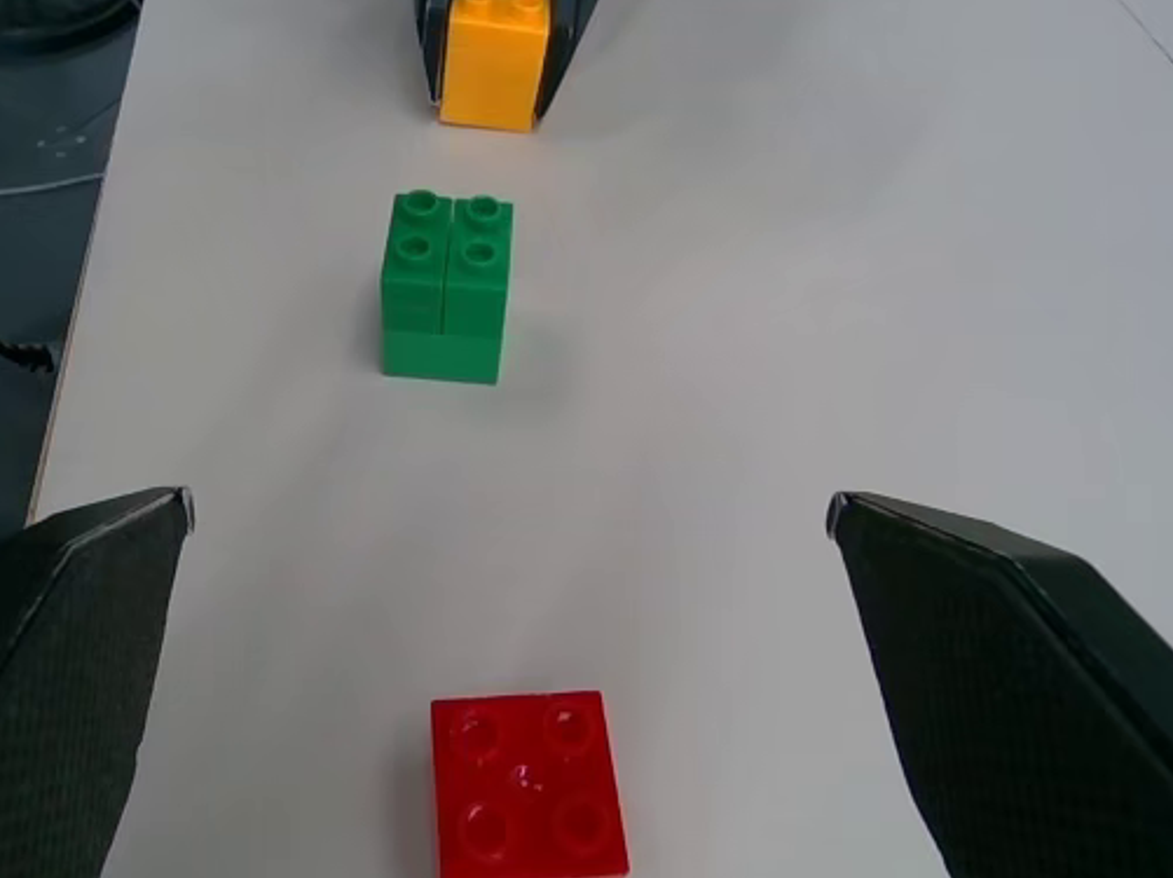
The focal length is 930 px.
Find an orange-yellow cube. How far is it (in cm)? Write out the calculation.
Location: (502, 12)
Edge pixels: (449, 42), (544, 51)
Size in the image = √((544 − 449)² + (51 − 42)²) = 95 px
True size ≈ 2.9 cm
Distance = focal length × true size ÷ size in the image = 930 × 2.9 ÷ 95 = 28.4 cm
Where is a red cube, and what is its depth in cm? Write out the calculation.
Location: (523, 764)
Edge pixels: (437, 808), (617, 798)
Size in the image = √((617 − 437)² + (808 − 798)²) = 180 px
True size ≈ 2.9 cm
Distance = focal length × true size ÷ size in the image = 930 × 2.9 ÷ 180 = 15.0 cm
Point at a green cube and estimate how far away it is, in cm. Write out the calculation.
Location: (413, 270)
Edge pixels: (409, 328), (421, 191)
Size in the image = √((421 − 409)² + (328 − 191)²) = 138 px
True size ≈ 3.5 cm
Distance = focal length × true size ÷ size in the image = 930 × 3.5 ÷ 138 = 23.6 cm
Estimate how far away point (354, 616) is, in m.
0.203
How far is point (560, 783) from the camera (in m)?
0.152
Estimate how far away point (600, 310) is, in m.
0.261
